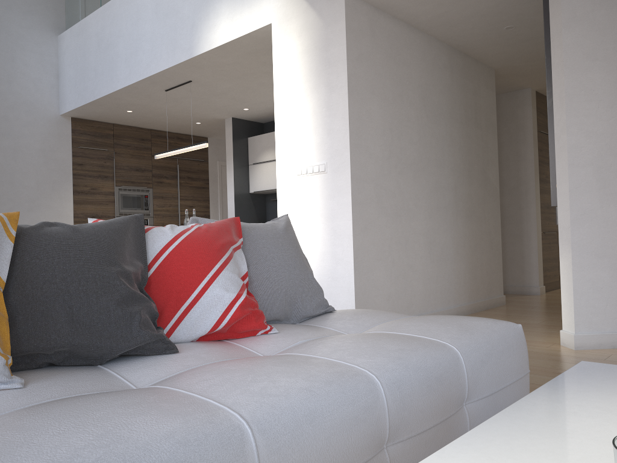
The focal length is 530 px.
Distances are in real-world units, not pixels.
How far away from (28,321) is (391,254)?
10.2ft

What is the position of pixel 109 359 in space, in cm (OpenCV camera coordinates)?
(-52, 33, 140)

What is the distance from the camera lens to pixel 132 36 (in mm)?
5774

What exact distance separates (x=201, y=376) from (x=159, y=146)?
7.38 metres

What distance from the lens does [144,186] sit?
312 inches

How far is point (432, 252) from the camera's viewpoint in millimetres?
4581

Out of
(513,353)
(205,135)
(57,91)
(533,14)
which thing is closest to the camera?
(513,353)

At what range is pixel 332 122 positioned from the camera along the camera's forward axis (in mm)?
3884

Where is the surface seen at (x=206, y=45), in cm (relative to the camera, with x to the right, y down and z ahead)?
(-93, -170, 489)

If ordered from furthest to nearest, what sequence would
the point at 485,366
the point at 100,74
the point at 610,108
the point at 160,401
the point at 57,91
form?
the point at 57,91 > the point at 100,74 > the point at 610,108 > the point at 485,366 > the point at 160,401

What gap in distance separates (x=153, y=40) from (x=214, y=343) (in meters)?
4.70

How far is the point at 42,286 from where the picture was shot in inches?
52.9

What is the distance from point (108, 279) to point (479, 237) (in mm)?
4434

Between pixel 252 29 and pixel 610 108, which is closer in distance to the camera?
pixel 610 108

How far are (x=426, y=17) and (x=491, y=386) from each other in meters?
3.44

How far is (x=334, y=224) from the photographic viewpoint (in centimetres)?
388

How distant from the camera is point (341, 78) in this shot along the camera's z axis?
3824mm

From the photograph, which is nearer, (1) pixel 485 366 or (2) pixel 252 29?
(1) pixel 485 366

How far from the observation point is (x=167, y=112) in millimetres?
7075

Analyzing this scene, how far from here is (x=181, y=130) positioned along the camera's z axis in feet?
26.9

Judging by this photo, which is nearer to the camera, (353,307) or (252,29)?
(353,307)

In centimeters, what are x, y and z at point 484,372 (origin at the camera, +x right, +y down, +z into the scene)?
(55, 44, 166)

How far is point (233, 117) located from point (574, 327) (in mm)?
5405
